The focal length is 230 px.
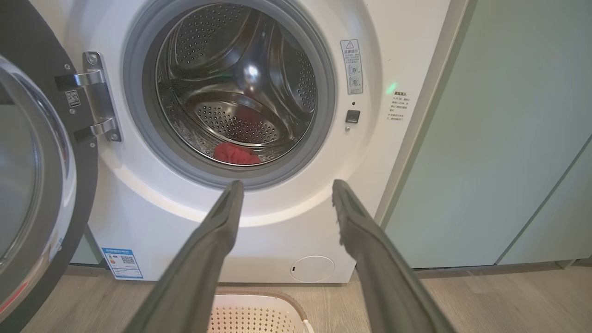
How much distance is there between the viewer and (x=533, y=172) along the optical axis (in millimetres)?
483

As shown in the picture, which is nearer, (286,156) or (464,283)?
(286,156)

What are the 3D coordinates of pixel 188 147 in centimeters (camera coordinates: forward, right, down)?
(44.4, -20.6, -2.5)

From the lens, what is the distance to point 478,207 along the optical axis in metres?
0.521

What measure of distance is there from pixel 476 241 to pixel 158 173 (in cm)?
77.3

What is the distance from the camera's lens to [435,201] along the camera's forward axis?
49.5 centimetres

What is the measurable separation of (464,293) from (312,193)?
1.991 feet

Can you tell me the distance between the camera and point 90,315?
1.652ft

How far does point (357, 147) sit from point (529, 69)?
12.33 inches

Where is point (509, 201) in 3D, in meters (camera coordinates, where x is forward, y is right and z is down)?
(0.522, 0.508, 0.099)

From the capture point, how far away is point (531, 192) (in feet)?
1.692

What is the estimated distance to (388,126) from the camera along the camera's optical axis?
38.6cm

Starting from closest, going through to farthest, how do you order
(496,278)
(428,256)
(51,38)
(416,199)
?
(51,38) → (416,199) → (428,256) → (496,278)

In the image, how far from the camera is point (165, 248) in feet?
1.638

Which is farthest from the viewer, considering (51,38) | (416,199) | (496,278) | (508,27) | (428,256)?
(496,278)

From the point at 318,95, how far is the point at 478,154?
344mm

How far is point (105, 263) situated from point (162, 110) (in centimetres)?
42.9

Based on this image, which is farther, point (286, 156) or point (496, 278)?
point (496, 278)

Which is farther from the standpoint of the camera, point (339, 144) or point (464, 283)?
point (464, 283)

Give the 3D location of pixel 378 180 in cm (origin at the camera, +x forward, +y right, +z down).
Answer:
(44.2, 16.1, 3.9)

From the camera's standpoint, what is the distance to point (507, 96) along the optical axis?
38.3 cm

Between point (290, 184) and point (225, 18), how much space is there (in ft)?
0.986

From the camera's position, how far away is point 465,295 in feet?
2.144
